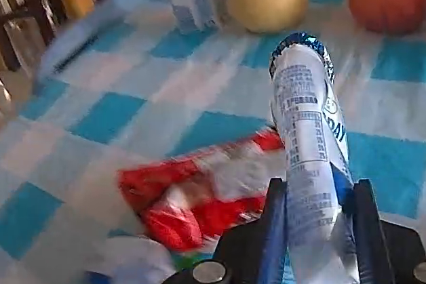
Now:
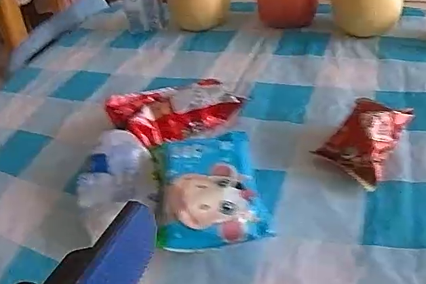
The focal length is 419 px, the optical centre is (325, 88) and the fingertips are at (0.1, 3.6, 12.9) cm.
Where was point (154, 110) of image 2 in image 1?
[188, 194]
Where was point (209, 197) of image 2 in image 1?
out of view
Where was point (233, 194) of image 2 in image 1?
out of view
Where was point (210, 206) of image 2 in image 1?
out of view
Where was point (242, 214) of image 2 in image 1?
out of view
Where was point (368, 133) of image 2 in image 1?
out of view
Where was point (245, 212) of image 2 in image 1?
out of view
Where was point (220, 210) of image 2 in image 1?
out of view
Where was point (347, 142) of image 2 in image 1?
out of view
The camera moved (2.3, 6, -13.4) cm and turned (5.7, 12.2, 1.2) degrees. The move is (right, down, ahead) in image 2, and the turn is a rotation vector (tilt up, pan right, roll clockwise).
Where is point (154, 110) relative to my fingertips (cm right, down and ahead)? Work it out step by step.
Match in image 1: (188, 194)
Lens distortion: large, but it mostly cancels out here
With the camera's turn undone = (188, 194) rotated by (-5.7, -12.2, -1.2) degrees = (76, 258)
Disparity in y = 258 - 110 = 148 px
Pixels from centre = 258 - 88 = 170 px
Depth = (focal length * move down - pixels from centre * move ahead) / disparity = (419 * 6 - 170 * (-13.4)) / 148 = (2514 - (-2278)) / 148 = 4792 / 148 = 32.4 cm
Right of the camera: about -14.1 cm
Down from the camera: about 1.8 cm
Offset = (right, down, depth) - fingertips = (-14.1, 1.8, 32.4) - (0.1, 3.6, 12.9) = (-14.2, -1.8, 19.5) cm
Between the fingers? no
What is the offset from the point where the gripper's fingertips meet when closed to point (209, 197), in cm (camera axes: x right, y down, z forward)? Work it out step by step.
Match in image 1: out of view, so can't triangulate
Depth: about 23.3 cm
Right of the camera: about -6.8 cm
Down from the camera: about 6.4 cm
Offset = (right, down, depth) - fingertips = (-6.8, 6.4, 23.3) - (0.1, 3.6, 12.9) = (-6.9, 2.8, 10.4) cm
Between the fingers? no
